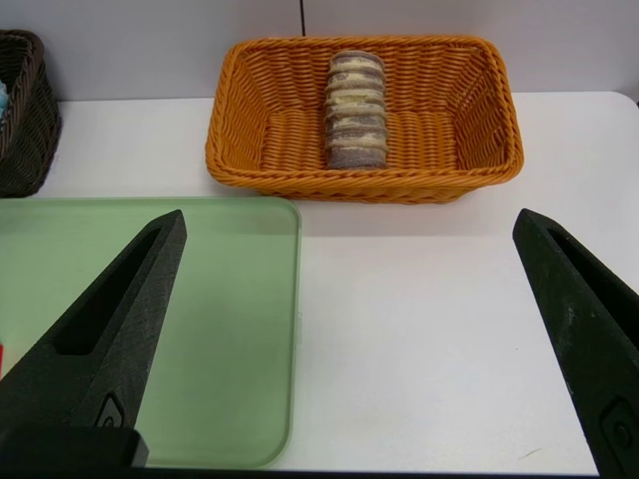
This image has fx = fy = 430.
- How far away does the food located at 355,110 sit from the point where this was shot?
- approximately 451 mm
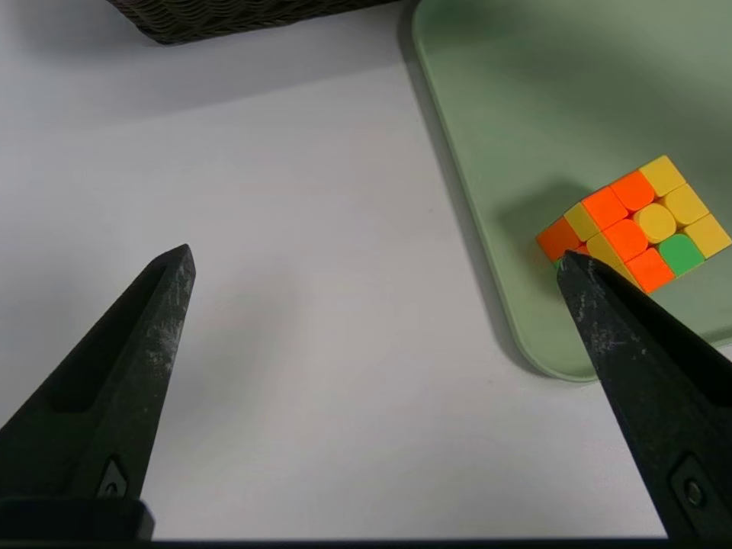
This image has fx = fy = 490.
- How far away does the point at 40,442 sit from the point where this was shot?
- approximately 66 mm
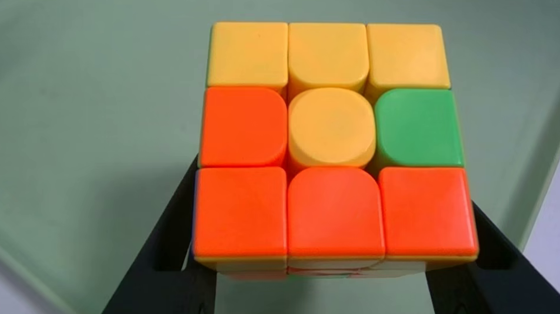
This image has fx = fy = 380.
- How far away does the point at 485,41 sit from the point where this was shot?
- approximately 224 mm
